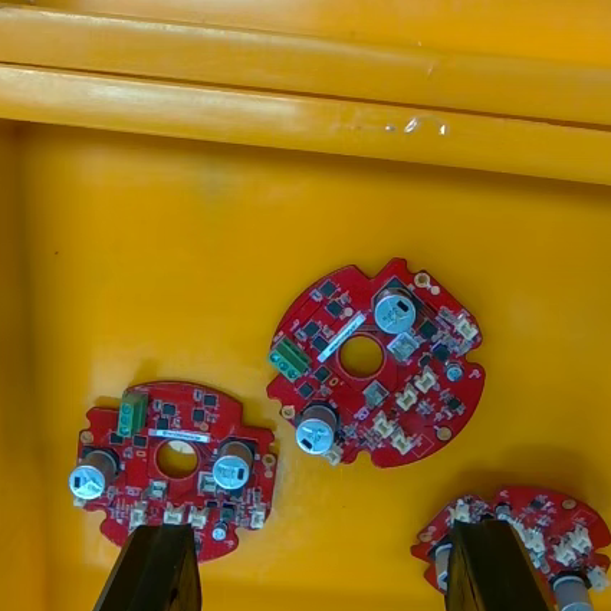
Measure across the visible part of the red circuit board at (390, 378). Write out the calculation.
Actual size: about 9.1 cm
Edge pixels: (304, 292), (450, 438)
Apparent size = sqrt((450 - 304)^2 + (438 - 292)^2) = 206 px
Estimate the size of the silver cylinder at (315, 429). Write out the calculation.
Actual size: about 2.1 cm
Edge pixels: (310, 453), (322, 404)
Apparent size = sqrt((322 - 310)^2 + (453 - 404)^2) = 50 px
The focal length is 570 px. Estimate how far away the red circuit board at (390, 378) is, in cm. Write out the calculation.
Distance = focal length * actual size / apparent size = 570 * 9.1 / 206 = 25.2 cm
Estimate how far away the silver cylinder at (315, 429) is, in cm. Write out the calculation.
Distance = focal length * actual size / apparent size = 570 * 2.1 / 50 = 23.9 cm
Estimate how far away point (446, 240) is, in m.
0.236
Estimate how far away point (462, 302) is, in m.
0.244
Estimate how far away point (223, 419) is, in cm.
25.8
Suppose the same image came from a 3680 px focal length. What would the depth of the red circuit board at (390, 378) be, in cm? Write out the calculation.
Distance = focal length * actual size / apparent size = 3680 * 9.1 / 206 = 162.6 cm
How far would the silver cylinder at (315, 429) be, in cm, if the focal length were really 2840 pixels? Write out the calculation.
Distance = focal length * actual size / apparent size = 2840 * 2.1 / 50 = 119.3 cm
